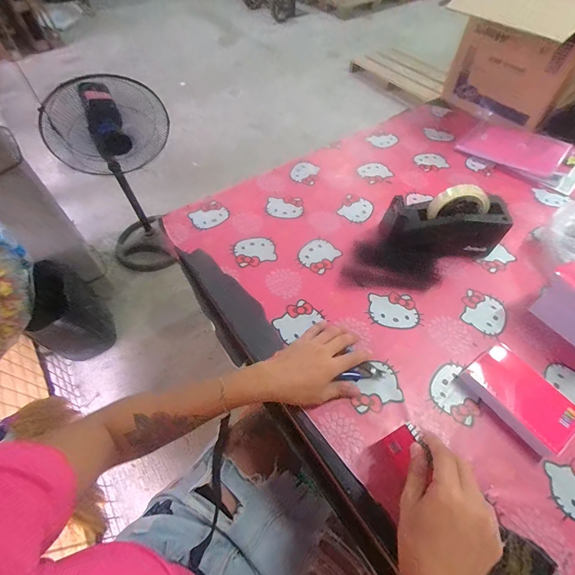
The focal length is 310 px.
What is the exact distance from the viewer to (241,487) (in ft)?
1.724

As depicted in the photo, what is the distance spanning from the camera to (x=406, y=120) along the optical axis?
0.917m

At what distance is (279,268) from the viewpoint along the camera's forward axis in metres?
0.597

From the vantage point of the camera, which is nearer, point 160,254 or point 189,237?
point 189,237

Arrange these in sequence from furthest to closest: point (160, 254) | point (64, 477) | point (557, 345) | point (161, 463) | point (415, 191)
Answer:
point (160, 254), point (161, 463), point (415, 191), point (557, 345), point (64, 477)

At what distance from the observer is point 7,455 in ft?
0.839

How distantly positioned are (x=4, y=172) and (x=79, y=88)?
0.388 metres

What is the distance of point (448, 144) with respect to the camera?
841 mm

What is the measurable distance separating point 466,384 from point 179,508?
48.6 centimetres

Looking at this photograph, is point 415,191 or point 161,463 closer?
point 415,191

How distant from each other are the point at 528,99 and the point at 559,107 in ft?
0.310

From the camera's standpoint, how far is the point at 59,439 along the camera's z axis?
35.5 cm

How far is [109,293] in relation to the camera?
159.1cm

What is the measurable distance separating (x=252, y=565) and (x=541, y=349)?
550mm

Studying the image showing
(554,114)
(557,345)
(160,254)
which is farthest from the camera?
(160,254)

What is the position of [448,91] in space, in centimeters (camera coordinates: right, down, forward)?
(50.7, -61.7, 97.3)

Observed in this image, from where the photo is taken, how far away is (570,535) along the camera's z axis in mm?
376

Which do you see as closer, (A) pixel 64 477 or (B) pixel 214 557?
(A) pixel 64 477

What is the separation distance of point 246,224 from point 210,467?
1.523 ft

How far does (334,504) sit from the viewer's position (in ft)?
1.445

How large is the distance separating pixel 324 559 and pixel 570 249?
673 mm

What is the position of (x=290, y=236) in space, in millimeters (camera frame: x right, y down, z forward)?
(6, -106, 644)

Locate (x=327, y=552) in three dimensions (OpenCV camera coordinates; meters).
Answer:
(0.063, 0.415, 0.494)
